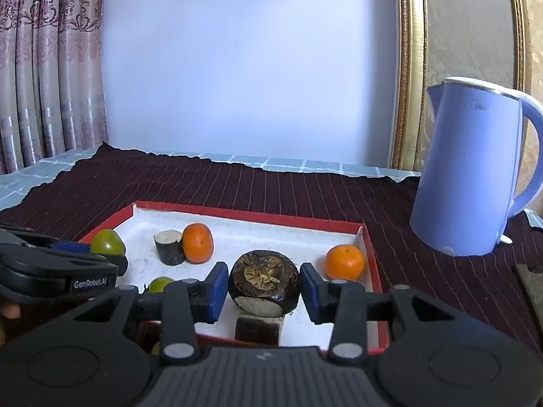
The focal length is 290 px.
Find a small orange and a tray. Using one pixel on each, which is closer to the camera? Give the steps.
Small orange: pixel (345, 262), depth ≈ 27.0 cm
Tray: pixel (304, 239), depth ≈ 34.6 cm
Compare the depths: 27.0 < 34.6
Closer: small orange
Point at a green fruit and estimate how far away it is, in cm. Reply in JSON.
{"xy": [107, 241], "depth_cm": 21.9}
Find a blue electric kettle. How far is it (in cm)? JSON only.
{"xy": [465, 199], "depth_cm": 29.8}
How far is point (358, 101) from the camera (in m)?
0.801
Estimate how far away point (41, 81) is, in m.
0.793
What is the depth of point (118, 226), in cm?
34.5
